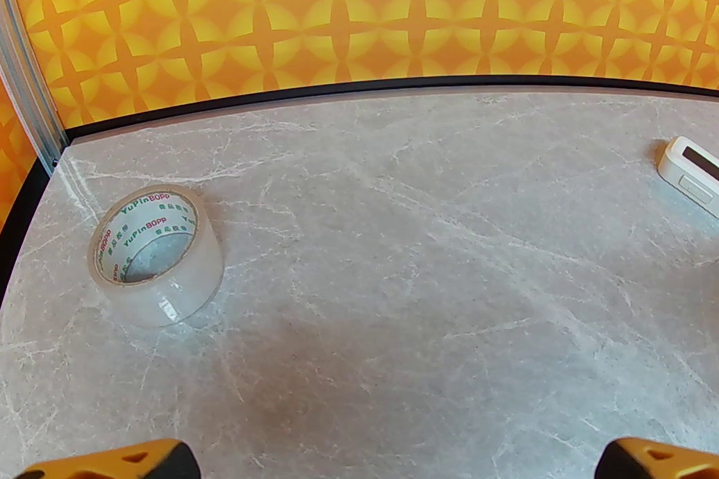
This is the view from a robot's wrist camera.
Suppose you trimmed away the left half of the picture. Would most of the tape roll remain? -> no
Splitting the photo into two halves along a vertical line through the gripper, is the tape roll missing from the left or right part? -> right
